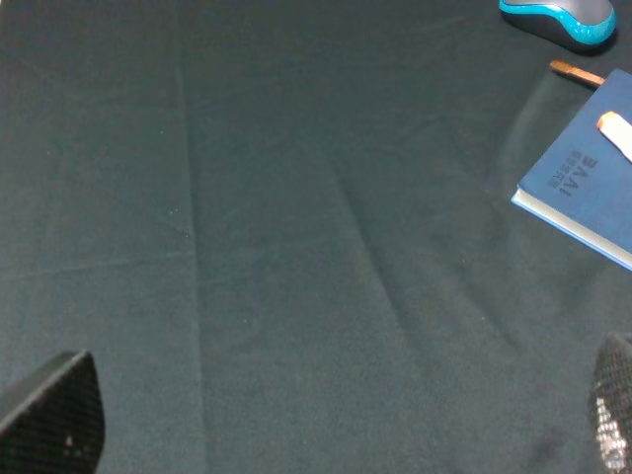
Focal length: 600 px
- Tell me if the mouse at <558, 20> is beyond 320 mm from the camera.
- Yes.
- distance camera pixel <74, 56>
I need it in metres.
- Maybe 0.552 m.
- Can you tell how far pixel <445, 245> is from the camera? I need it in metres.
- It's roughly 0.420 m from the lens.
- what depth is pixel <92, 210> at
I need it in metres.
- The camera is 0.448 m from pixel <92, 210>.
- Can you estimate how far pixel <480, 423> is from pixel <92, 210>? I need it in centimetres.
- Somewhere around 30.8 cm.
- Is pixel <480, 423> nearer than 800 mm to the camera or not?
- Yes.
